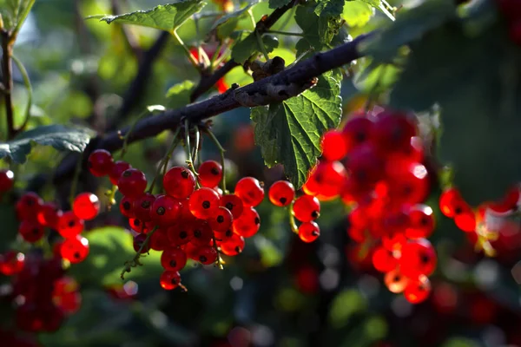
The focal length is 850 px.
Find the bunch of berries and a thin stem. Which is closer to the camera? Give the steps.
Bunch of berries: at (382, 195), depth ≈ 24.1 cm
Thin stem: at (28, 90), depth ≈ 28.8 cm
Compare the depths: 24.1 < 28.8
Answer: bunch of berries
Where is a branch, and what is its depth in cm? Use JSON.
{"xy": [226, 101], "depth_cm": 22.3}
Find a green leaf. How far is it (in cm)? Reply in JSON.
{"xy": [299, 127], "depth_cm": 24.0}
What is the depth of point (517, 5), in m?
0.173
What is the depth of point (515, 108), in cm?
17.0
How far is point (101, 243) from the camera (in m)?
0.315
